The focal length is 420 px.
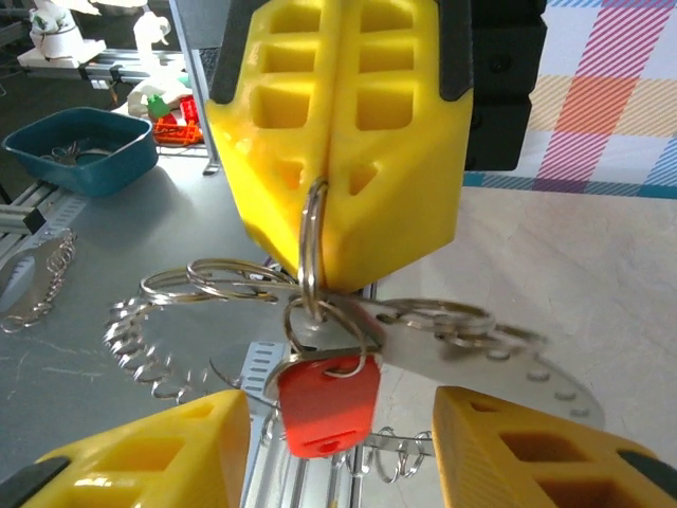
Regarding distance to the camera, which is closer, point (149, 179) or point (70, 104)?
point (149, 179)

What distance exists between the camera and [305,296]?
0.240 ft

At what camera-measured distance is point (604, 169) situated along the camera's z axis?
0.690 metres

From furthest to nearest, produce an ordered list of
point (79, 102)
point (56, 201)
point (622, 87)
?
point (79, 102), point (56, 201), point (622, 87)

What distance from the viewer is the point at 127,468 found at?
2.78 inches

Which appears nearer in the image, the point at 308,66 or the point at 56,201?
the point at 308,66

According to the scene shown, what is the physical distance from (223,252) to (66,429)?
268 millimetres

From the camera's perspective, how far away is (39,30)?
3.188 feet

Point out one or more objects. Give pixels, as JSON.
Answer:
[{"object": "red-headed key", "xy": [326, 400]}, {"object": "keyring", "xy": [212, 280]}]

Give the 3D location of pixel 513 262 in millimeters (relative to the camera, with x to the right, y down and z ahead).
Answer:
(240, 10, 554)

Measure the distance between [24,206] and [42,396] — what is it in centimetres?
34.1

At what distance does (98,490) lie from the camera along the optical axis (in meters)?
0.059

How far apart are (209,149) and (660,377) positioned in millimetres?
700

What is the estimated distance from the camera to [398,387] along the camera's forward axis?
1.403 ft

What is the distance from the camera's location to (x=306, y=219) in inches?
2.66

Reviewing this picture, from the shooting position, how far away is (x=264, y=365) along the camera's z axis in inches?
17.69

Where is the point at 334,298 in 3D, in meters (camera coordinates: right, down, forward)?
(0.000, 0.008, 0.073)
